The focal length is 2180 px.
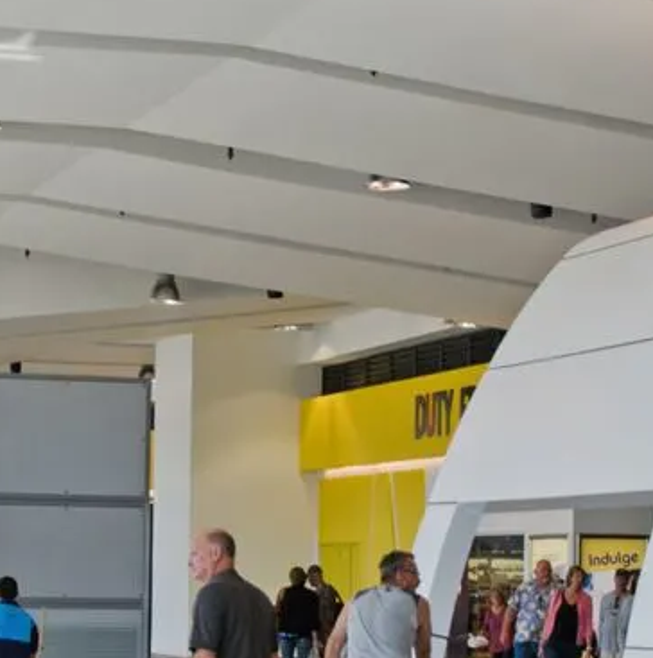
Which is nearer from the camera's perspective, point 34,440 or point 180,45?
point 180,45

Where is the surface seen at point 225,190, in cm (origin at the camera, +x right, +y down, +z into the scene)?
(-70, -95, 1507)

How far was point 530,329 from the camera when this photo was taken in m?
15.1

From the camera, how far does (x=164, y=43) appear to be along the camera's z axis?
456 inches

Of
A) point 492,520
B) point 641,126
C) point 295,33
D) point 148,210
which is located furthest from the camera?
point 492,520

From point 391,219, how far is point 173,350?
9236mm

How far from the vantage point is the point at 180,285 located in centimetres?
2124

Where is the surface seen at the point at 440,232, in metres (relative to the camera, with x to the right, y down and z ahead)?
(0.83, -0.71, 16.11)

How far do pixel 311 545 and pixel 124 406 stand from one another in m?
7.04

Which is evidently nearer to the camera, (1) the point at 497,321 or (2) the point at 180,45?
(2) the point at 180,45

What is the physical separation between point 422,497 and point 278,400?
2055 millimetres

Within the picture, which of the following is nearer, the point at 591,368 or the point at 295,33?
the point at 295,33

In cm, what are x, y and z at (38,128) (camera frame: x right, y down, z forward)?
(-185, -129, 1407)

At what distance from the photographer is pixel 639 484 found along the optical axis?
1289cm

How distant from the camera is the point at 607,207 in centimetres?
1473

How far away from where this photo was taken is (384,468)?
2614 centimetres

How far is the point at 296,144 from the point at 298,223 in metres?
2.65

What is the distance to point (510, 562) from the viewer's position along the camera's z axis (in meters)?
27.5

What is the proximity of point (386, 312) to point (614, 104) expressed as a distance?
12.3 metres

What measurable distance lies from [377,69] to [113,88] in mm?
1704

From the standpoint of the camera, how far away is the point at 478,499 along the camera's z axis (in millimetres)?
14792

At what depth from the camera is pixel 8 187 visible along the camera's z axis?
1560 cm

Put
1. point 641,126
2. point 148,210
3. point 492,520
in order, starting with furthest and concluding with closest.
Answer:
point 492,520
point 148,210
point 641,126
